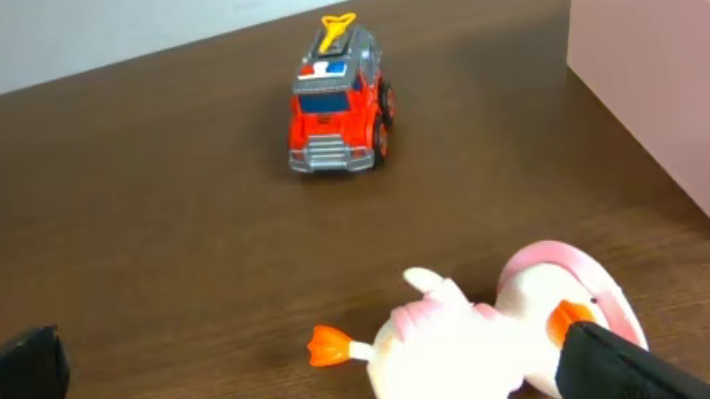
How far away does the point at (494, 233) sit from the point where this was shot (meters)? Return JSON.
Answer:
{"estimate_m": 0.295}
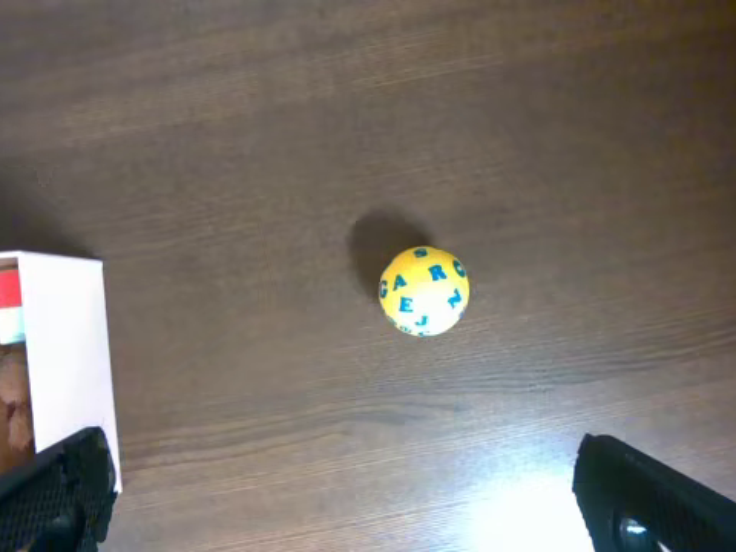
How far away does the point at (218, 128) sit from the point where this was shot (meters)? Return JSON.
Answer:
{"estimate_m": 0.402}
